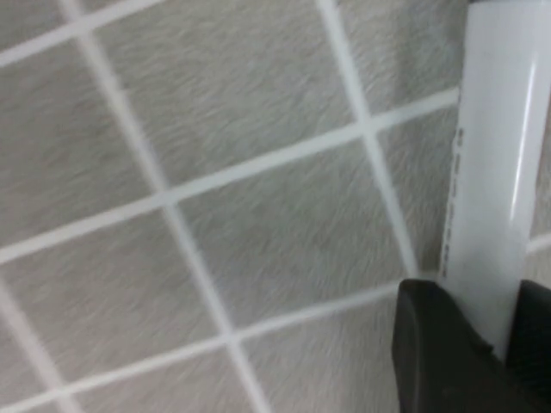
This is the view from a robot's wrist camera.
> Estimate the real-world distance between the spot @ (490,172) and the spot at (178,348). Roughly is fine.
90 mm
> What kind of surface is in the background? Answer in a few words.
Grey tiles with pale grout lines.
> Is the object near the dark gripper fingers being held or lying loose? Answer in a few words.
Held between the fingers.
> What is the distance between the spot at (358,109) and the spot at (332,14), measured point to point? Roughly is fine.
21 mm
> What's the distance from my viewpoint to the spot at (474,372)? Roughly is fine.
67 mm
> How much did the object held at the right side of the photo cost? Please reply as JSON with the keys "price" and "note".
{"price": null, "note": "The photo doesn't show what it cost, so I can't tell."}
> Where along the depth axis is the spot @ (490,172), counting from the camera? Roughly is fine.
107 mm
